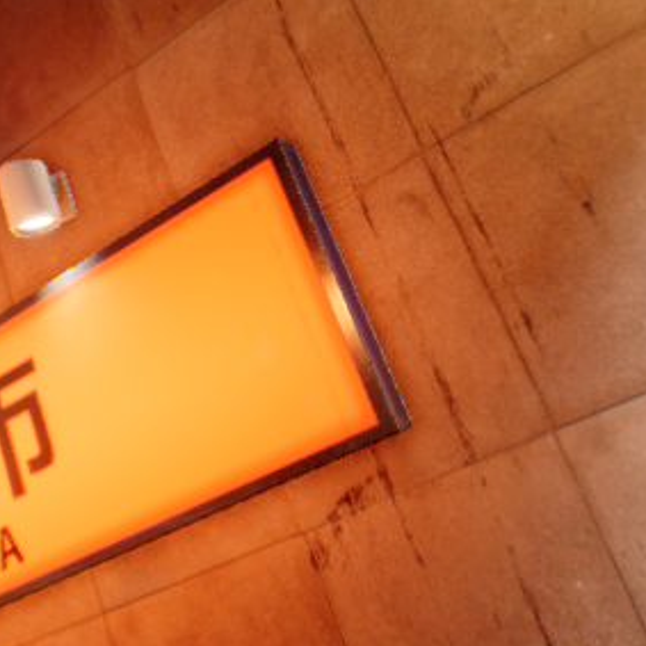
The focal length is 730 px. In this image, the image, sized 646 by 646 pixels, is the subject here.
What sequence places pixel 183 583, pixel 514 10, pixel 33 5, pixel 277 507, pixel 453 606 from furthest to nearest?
pixel 33 5
pixel 183 583
pixel 277 507
pixel 453 606
pixel 514 10

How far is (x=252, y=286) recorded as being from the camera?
4025mm

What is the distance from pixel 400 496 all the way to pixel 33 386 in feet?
8.03

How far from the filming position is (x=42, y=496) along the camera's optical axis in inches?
190

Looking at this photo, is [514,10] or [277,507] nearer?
[514,10]

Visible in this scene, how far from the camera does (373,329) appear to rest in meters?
3.89

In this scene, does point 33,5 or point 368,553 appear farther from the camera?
point 33,5

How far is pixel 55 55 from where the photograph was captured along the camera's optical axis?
16.2ft

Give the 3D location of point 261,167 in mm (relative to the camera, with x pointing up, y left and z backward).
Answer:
(867, 329, -3962)

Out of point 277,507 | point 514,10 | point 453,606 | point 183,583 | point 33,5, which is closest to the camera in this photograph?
point 514,10

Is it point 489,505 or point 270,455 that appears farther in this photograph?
point 270,455

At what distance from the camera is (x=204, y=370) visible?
420cm

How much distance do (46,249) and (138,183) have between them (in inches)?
34.0

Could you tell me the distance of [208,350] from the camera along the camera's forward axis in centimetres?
418

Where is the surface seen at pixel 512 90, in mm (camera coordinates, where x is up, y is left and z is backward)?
(1171, -955, -3470)

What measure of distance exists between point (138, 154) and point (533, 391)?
111 inches

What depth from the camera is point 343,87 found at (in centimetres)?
391

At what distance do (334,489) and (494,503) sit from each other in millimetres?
869

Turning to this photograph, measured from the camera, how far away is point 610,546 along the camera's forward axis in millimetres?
3407

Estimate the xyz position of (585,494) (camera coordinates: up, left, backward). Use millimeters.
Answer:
(-767, -1222, -3443)

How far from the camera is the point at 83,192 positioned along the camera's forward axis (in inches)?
191

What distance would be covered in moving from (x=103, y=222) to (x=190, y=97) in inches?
39.6

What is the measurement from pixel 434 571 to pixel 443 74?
8.26 feet
